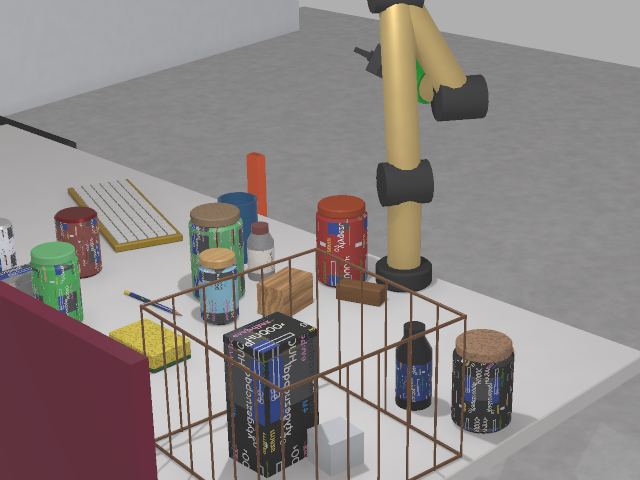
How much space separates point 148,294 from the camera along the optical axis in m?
2.044

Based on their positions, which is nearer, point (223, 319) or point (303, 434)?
point (303, 434)

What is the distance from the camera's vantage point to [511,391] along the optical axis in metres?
1.607

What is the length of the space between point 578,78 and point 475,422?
4.839 metres

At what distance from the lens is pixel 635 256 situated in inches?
158.07

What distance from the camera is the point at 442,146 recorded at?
16.935 ft

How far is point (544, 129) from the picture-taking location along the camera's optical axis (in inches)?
211.37

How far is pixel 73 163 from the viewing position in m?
2.708

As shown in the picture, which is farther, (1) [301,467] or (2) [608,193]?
(2) [608,193]

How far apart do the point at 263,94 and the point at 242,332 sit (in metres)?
4.568

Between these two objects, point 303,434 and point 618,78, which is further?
point 618,78

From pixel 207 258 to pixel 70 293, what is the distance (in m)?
0.222

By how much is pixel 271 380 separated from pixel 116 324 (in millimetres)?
533

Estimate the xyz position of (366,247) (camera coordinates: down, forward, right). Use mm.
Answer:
(13, 2054, 79)

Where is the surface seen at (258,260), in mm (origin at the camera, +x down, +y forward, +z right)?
(35, 2071, -105)

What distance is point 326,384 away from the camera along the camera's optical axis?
174.4 centimetres

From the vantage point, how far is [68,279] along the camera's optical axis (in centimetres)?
188.9

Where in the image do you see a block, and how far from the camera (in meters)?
[280, 292], 1.923 meters
